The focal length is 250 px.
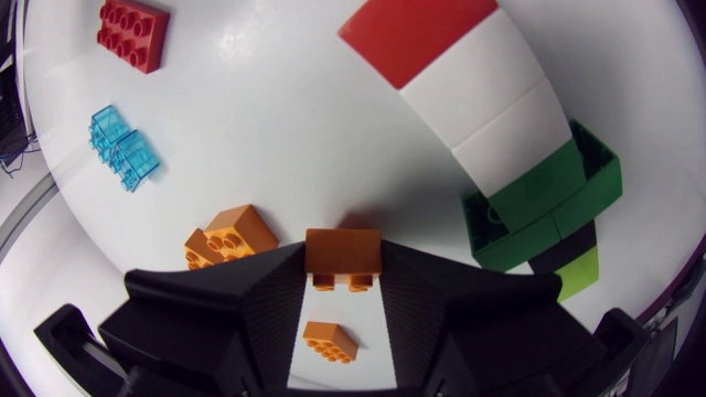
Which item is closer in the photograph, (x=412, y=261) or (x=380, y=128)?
(x=412, y=261)

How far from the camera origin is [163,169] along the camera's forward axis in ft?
0.45

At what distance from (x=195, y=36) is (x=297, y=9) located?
50mm

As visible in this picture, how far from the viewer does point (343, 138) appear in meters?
0.10

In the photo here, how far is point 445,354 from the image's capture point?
37 millimetres

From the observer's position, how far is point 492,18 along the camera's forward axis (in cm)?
3.7

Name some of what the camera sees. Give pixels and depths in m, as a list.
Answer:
- small orange plastic brick (343,245): 0.103 m

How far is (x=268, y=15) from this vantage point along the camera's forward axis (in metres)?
0.07

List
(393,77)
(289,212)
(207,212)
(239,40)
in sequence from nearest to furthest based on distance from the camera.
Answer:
1. (393,77)
2. (239,40)
3. (289,212)
4. (207,212)

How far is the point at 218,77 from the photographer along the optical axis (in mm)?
93

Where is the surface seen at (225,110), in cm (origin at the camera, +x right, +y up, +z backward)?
(-5.2, 3.1, -10.2)

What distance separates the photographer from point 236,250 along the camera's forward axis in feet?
0.42

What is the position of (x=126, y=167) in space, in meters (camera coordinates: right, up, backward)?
(-0.140, 0.008, -0.119)

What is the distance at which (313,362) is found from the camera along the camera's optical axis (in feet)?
1.05

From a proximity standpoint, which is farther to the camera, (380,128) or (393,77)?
(380,128)

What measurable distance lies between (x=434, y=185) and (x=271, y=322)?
79 millimetres

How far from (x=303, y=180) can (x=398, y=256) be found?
5.6 centimetres

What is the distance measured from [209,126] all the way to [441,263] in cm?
11.4
